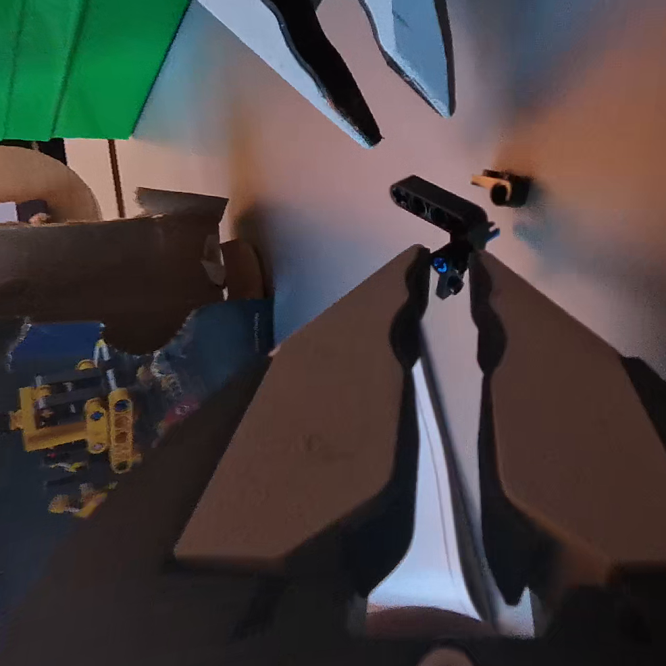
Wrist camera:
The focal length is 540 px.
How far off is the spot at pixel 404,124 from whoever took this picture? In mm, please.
190 millimetres
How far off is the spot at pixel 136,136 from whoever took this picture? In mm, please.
446 millimetres
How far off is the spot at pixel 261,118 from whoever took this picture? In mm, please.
279 millimetres
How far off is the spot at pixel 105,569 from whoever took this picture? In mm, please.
72 millimetres
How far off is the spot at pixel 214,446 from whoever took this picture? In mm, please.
84 millimetres
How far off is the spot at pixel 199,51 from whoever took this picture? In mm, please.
331 millimetres
